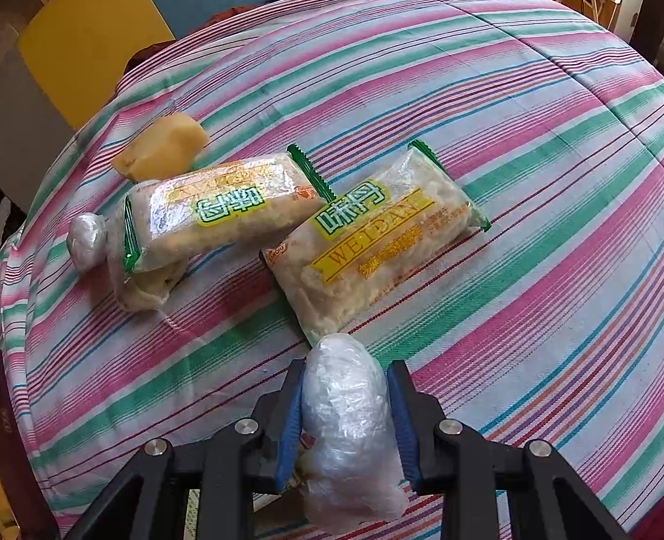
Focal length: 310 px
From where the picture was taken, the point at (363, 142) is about 0.178 metres away.
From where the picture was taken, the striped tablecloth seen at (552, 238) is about 0.129 metres away.
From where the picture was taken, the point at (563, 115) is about 0.155 metres away.
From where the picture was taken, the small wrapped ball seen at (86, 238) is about 0.163 metres away.
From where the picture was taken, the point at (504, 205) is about 0.141 metres away.
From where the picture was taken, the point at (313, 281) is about 0.127 metres away.
